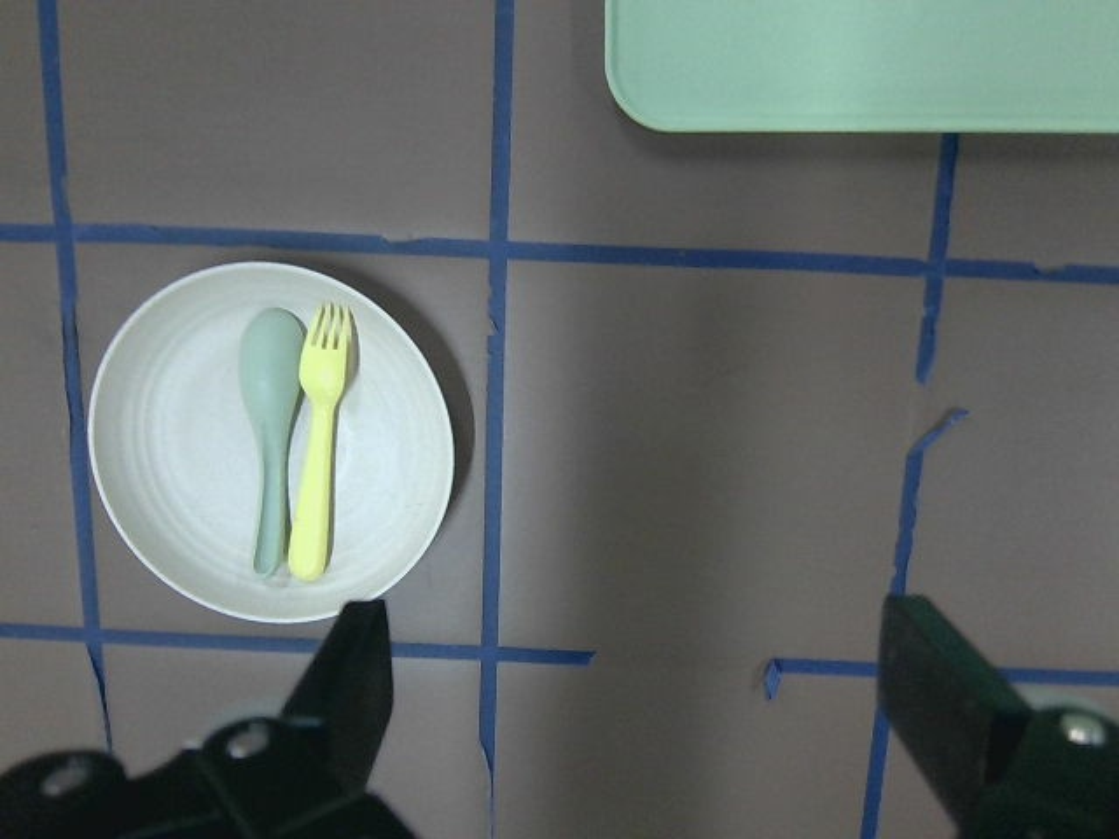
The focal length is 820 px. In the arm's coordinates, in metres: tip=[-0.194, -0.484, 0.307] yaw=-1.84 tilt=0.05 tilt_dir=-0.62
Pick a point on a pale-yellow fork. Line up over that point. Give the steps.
Pale-yellow fork: pixel (319, 446)
Spot straight below the gripper: (597, 401)
Gap right in the image: about -0.155 m
Gap up in the image: about -0.022 m
Image right, in the arm's axes = (cos(yaw), sin(yaw)) = (cos(-1.84), sin(-1.84)) = (-0.266, -0.964)
Image up, in the arm's axes = (-sin(yaw), cos(yaw)) = (0.964, -0.266)
Move = gap right * image right + gap up * image up = -0.155 * (-0.266, -0.964) + (-0.022) * (0.964, -0.266) = (0.020, 0.155) m
Goal = tip + move = (-0.194, -0.484) + (0.020, 0.155) = (-0.174, -0.329) m
Distance to move = sqrt(0.020^2 + 0.155^2) = 0.156 m
Lined up before moving (within 0.02 m)? 0.156 >= 0.02, so no
